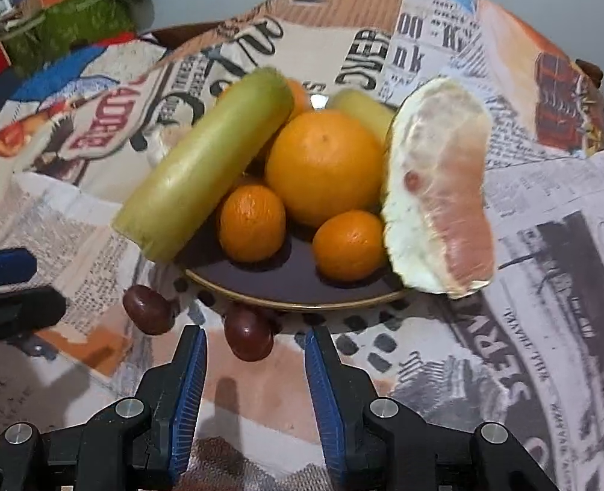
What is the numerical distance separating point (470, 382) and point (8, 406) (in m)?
0.22

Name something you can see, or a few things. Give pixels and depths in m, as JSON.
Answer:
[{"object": "long gourd", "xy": [203, 165], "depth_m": 0.153}, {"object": "peeled pomelo wedge", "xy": [441, 193], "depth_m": 0.149}, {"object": "desk", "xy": [565, 271], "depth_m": 0.172}]

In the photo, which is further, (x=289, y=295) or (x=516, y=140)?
(x=516, y=140)

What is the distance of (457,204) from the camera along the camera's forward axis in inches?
5.85

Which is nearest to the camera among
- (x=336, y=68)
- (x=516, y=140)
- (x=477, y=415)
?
(x=477, y=415)

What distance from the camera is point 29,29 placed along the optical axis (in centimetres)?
100.3

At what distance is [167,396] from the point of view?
0.258 ft

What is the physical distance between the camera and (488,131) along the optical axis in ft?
0.54

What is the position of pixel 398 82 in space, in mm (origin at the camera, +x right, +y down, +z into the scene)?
(99, -159, 336)

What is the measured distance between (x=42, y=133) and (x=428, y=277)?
36.2 centimetres

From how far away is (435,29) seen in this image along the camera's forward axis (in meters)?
0.39

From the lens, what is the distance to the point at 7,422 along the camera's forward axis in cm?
12.5

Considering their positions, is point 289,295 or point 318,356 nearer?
point 318,356

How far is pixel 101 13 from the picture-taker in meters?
1.17

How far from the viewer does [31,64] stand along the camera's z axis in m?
1.15

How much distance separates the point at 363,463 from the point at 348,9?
493 millimetres

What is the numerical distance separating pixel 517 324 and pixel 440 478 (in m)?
0.11

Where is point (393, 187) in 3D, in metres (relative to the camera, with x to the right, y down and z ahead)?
(0.038, -0.024, 0.151)
